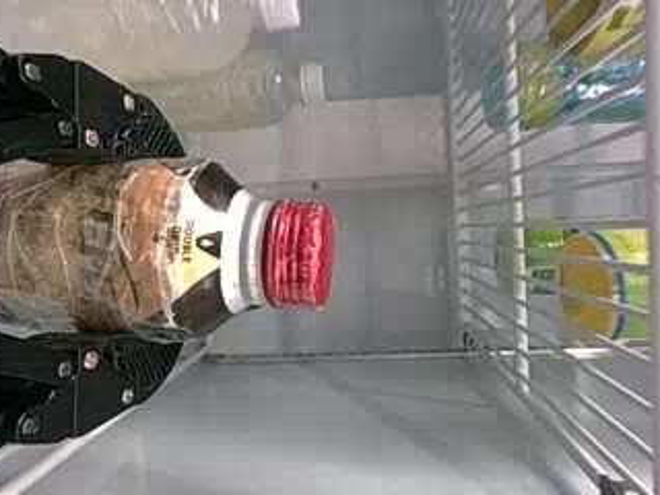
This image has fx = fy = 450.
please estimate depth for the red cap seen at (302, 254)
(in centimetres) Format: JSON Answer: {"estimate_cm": 14.7}
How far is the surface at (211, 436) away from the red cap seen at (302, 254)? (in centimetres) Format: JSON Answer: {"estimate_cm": 21.2}
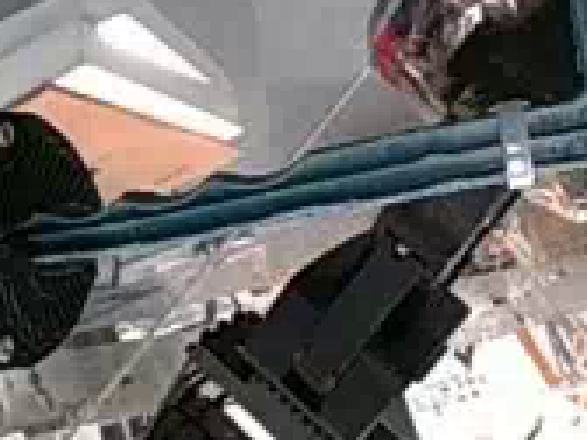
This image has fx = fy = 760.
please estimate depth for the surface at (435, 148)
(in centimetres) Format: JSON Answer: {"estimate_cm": 15.3}
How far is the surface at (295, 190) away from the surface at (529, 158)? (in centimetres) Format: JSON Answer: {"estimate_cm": 4.9}
